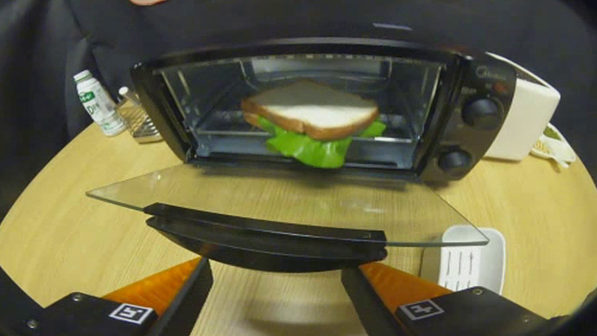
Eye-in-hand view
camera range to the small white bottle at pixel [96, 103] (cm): 41
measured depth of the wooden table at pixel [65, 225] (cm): 27
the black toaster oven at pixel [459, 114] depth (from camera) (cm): 19
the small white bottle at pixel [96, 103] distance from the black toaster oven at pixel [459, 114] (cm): 61
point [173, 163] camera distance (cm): 36
